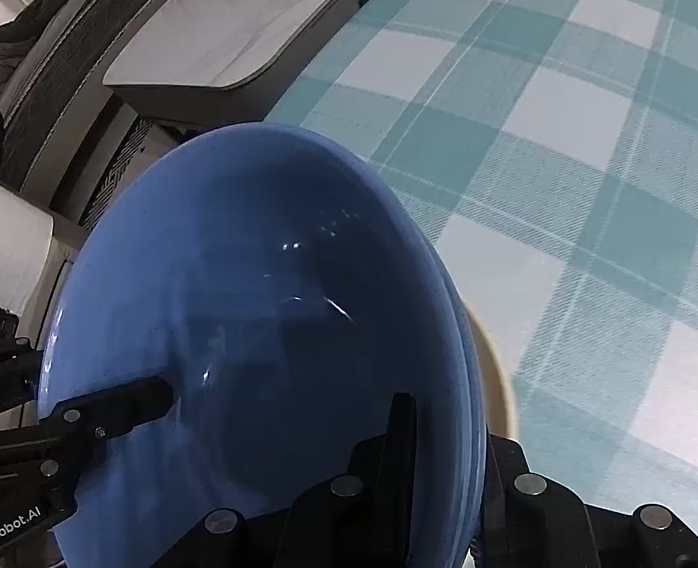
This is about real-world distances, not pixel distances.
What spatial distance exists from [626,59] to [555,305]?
22.1 centimetres

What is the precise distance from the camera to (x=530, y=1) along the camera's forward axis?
0.930ft

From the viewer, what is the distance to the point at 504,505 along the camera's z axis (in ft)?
0.22

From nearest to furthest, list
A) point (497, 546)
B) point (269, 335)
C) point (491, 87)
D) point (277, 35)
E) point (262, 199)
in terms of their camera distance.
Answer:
point (497, 546) → point (262, 199) → point (269, 335) → point (491, 87) → point (277, 35)

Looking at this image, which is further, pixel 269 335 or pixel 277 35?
pixel 277 35

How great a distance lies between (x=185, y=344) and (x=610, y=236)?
9.21 inches

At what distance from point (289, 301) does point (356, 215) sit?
0.06m

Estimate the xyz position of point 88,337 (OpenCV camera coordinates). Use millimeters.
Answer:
(-112, 20, 147)

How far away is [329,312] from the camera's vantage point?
0.16 meters

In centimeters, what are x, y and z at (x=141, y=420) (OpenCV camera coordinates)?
(-8.8, 5.3, 14.6)

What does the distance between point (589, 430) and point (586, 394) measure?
0.066 feet

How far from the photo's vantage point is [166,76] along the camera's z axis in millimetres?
604

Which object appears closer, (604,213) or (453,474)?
(453,474)

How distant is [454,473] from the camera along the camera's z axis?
0.07 m

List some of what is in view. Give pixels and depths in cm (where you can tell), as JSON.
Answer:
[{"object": "paper roll", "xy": [0, 251]}, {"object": "bowl", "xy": [214, 312], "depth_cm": 16.9}]

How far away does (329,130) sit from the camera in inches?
11.83

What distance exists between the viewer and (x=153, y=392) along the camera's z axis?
6.04 inches

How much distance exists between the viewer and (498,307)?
217 millimetres
